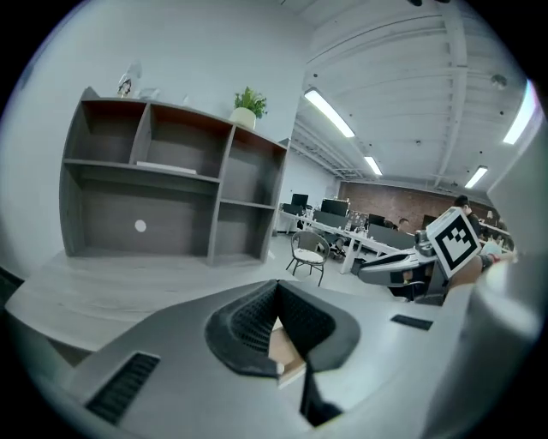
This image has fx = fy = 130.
Q1. From the camera, how far is pixel 385,204?
(A) 11.7 feet (B) 18.3 feet (C) 7.5 feet
A1. (A) 11.7 feet

Q2. need distance pixel 338,195 to pixel 385,204
(A) 11.4 feet (B) 20.9 feet (C) 38.4 feet (D) 6.2 feet
A2. (D) 6.2 feet

Q3. Which one is more distant from the lens: pixel 338,195 or pixel 324,227?
(A) pixel 324,227 (B) pixel 338,195
A3. (B) pixel 338,195

Q4. When you look at this photo, can you tell me which of the two, pixel 256,251 or pixel 366,232, is positioned farther away from the camera that took it?
(A) pixel 256,251 (B) pixel 366,232
A4. (B) pixel 366,232

